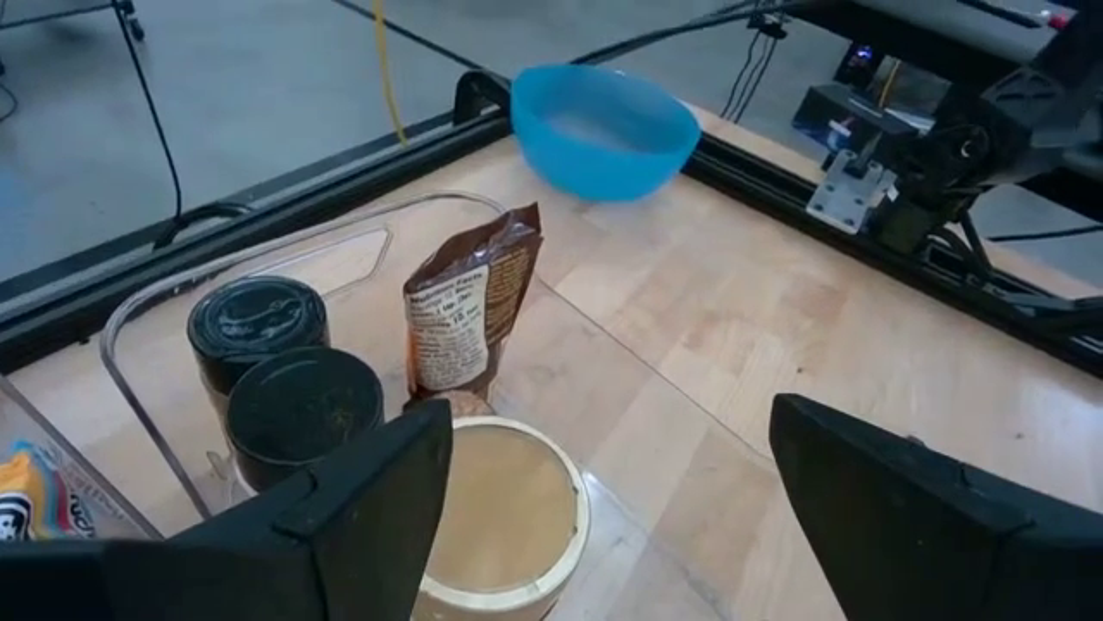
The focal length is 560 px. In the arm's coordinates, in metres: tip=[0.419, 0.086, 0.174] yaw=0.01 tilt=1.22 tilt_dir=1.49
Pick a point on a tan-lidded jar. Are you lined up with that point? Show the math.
Tan-lidded jar: pixel (502, 511)
Where the gripper would land, going straight down: (541, 554)
Gap right in the picture: about -0.012 m
Gap up in the picture: about 0.010 m
Picture right, in the arm's axes = (cos(yaw), sin(yaw)) = (cos(0.01), sin(0.01)) = (1.000, 0.010)
Picture up, in the arm's axes = (-sin(yaw), cos(yaw)) = (-0.010, 1.000)
Move = gap right * picture right + gap up * picture up = -0.012 * (1.000, 0.010) + 0.010 * (-0.010, 1.000) = (-0.012, 0.010) m
New position = tip + move = (0.419, 0.086) + (-0.012, 0.010) = (0.407, 0.096) m
Length of the move = sqrt((-0.012)^2 + 0.010^2) = 0.016 m
Lined up (within 0.02 m)? 0.016 < 0.02, so yes
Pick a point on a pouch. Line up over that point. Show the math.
Pouch: pixel (469, 311)
Where the gripper would land, going straight down: (541, 554)
Gap right in the picture: about -0.030 m
Gap up in the picture: about 0.113 m
Picture right, in the arm's axes = (cos(yaw), sin(yaw)) = (cos(0.01), sin(0.01)) = (1.000, 0.010)
Picture up, in the arm's axes = (-sin(yaw), cos(yaw)) = (-0.010, 1.000)
Move = gap right * picture right + gap up * picture up = -0.030 * (1.000, 0.010) + 0.113 * (-0.010, 1.000) = (-0.031, 0.113) m
New position = tip + move = (0.419, 0.086) + (-0.031, 0.113) = (0.388, 0.199) m
Length of the move = sqrt((-0.031)^2 + 0.113^2) = 0.117 m
Lined up to begin with (within 0.02 m)? 0.117 >= 0.02, so no
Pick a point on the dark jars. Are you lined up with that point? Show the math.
Dark jars: pixel (285, 366)
Where the gripper would land, going straight down: (541, 554)
Gap right in the picture: about -0.082 m
Gap up in the picture: about 0.048 m
Picture right, in the arm's axes = (cos(yaw), sin(yaw)) = (cos(0.01), sin(0.01)) = (1.000, 0.010)
Picture up, in the arm's axes = (-sin(yaw), cos(yaw)) = (-0.010, 1.000)
Move = gap right * picture right + gap up * picture up = -0.082 * (1.000, 0.010) + 0.048 * (-0.010, 1.000) = (-0.082, 0.047) m
New position = tip + move = (0.419, 0.086) + (-0.082, 0.047) = (0.337, 0.133) m
Length of the move = sqrt((-0.082)^2 + 0.047^2) = 0.095 m
Lined up (within 0.02 m)? 0.095 >= 0.02, so no
